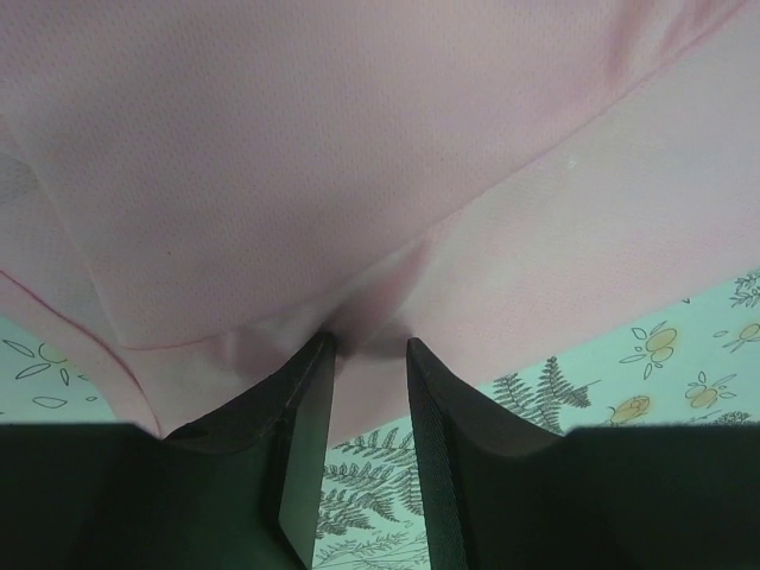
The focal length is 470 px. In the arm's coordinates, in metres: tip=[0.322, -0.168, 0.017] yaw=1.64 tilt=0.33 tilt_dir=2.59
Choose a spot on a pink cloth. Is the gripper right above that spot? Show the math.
Pink cloth: pixel (489, 181)
Going straight down, the gripper lands at: (364, 339)
Offset right in the image ≈ 0.035 m
Offset up in the image ≈ 0.052 m
Image right, in the arm's axes = (cos(yaw), sin(yaw)) = (cos(1.64), sin(1.64)) = (-0.069, 0.998)
Image up, in the arm's axes = (-sin(yaw), cos(yaw)) = (-0.998, -0.069)
Move = offset right × image right + offset up × image up = 0.035 × (-0.069, 0.998) + 0.052 × (-0.998, -0.069) = (-0.054, 0.031) m
Target = tip + move = (0.322, -0.168) + (-0.054, 0.031) = (0.268, -0.137) m
Distance to move = √((-0.054)² + 0.031²) = 0.062 m
Lined up (within 0.02 m)? 0.062 ≥ 0.02, so no
